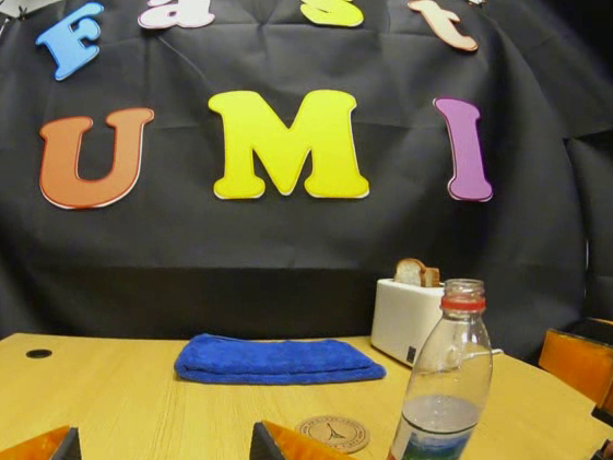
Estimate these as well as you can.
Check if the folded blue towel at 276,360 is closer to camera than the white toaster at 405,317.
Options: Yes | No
Yes
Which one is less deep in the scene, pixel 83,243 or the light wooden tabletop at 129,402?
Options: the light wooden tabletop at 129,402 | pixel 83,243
the light wooden tabletop at 129,402
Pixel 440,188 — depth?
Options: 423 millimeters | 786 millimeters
786 millimeters
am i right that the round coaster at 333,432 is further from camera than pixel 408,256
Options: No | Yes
No
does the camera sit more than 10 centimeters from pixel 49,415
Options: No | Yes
Yes
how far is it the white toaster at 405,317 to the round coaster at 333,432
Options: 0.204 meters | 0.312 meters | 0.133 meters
0.312 meters
